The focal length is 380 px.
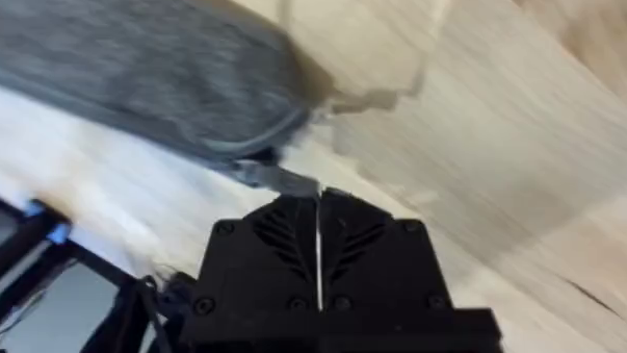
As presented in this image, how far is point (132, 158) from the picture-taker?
32.6cm

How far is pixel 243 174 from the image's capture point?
23.0 centimetres

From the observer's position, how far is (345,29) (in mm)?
212

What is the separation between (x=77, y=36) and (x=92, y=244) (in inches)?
12.45

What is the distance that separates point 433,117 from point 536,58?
2.37 inches

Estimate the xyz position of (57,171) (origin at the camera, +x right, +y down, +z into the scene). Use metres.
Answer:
(-0.245, -0.005, 0.366)

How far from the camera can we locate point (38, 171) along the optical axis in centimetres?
37.4

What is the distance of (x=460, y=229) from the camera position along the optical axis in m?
0.277

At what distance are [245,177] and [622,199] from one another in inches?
8.98

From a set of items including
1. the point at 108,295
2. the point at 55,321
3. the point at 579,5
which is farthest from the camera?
the point at 108,295

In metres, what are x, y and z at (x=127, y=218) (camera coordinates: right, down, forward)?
(-0.186, 0.042, 0.381)

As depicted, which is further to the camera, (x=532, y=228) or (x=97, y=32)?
(x=532, y=228)

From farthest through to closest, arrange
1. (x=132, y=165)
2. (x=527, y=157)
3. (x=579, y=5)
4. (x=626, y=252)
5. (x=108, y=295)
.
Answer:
(x=108, y=295) → (x=132, y=165) → (x=626, y=252) → (x=527, y=157) → (x=579, y=5)

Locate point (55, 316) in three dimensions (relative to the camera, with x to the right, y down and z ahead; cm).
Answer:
(-131.6, 71.2, 195.5)

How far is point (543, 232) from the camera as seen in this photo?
0.258 meters

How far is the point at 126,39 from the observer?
18.9 centimetres

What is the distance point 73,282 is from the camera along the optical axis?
2.106m

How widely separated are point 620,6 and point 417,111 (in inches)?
4.09

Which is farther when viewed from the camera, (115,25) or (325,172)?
(325,172)

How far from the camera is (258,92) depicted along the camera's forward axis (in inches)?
7.99

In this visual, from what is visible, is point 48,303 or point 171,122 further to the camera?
point 48,303

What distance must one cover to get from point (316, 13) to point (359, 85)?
0.159 feet
